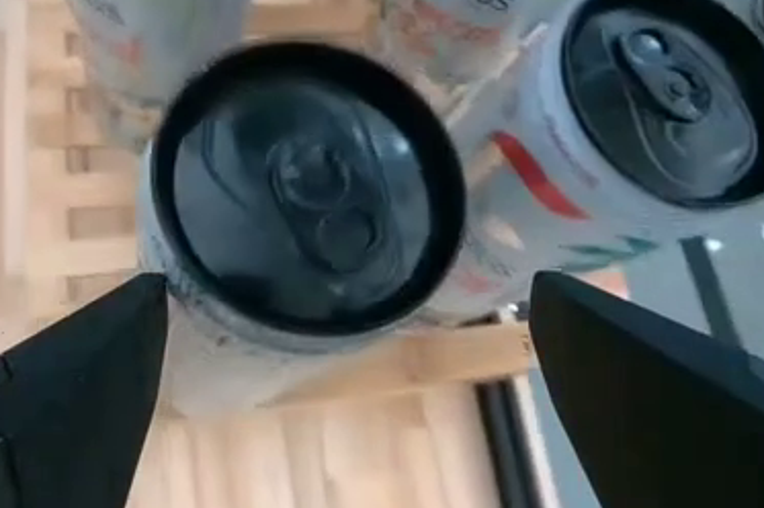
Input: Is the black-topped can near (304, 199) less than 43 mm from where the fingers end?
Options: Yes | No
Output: Yes
